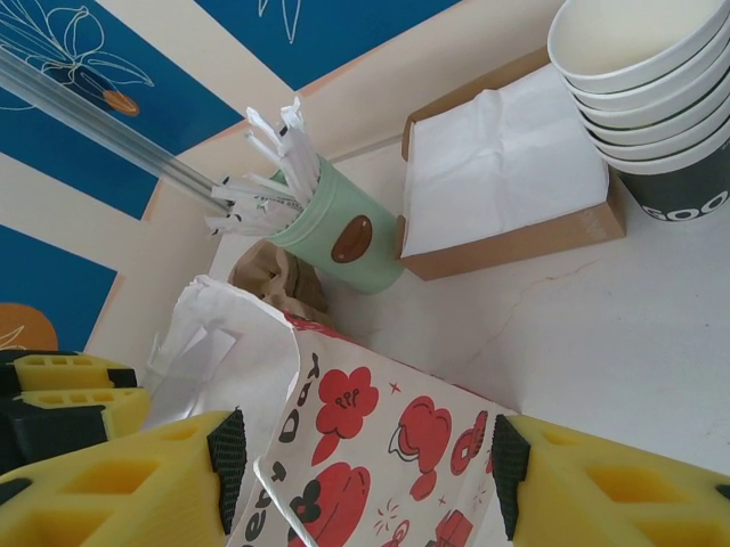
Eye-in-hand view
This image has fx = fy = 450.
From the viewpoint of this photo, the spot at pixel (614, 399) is 13.2 in away.
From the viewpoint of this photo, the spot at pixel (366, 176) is 26.1 in away.
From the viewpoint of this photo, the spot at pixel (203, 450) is 2.9 in away.
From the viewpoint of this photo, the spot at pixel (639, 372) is 13.1 in away.
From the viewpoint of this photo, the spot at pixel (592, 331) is 14.4 in away.
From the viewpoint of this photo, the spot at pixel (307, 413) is 8.3 in away.
